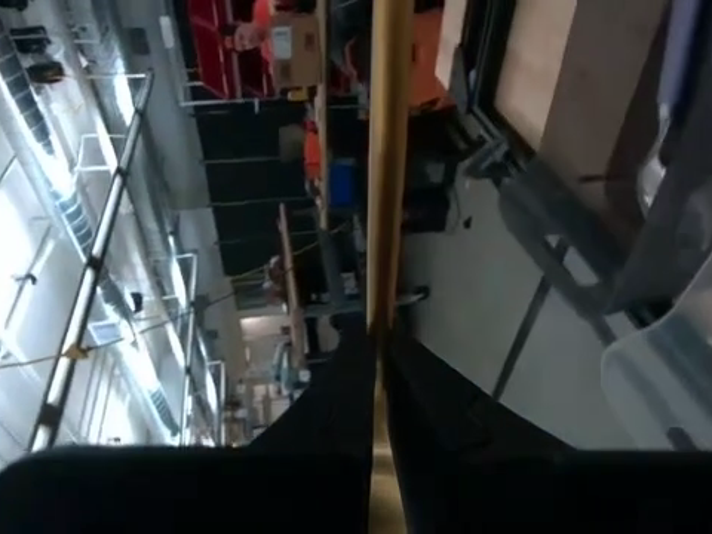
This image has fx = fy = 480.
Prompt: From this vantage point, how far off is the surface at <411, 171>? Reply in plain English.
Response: The surface at <411, 171> sits about 2.77 m away.

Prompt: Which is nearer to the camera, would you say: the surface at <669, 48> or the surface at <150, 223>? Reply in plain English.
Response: The surface at <669, 48> is the nearer one.

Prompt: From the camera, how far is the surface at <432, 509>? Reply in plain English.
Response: The camera is 0.07 m from the surface at <432, 509>.

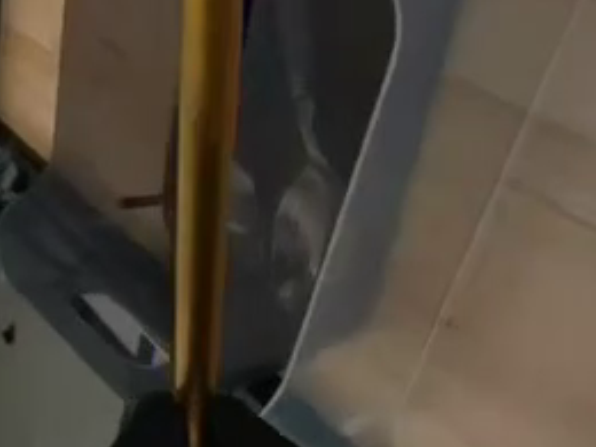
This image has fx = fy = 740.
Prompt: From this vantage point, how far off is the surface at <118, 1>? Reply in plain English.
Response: The surface at <118, 1> sits about 0.29 m away.

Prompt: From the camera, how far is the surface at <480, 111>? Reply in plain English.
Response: The camera is 0.23 m from the surface at <480, 111>.

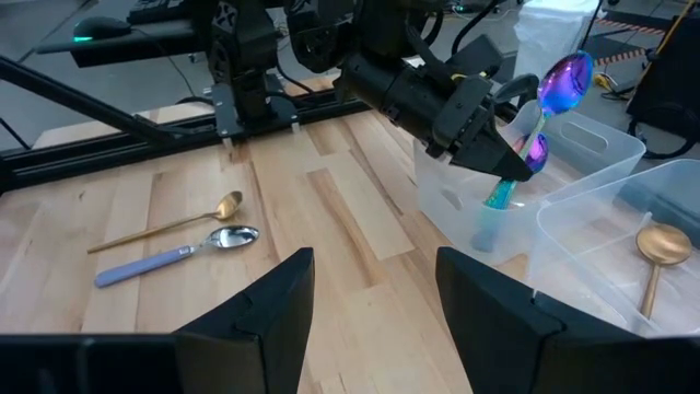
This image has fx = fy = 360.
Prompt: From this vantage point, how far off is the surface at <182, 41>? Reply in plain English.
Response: The surface at <182, 41> sits about 0.85 m away.

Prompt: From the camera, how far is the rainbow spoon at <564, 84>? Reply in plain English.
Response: The camera is 0.32 m from the rainbow spoon at <564, 84>.

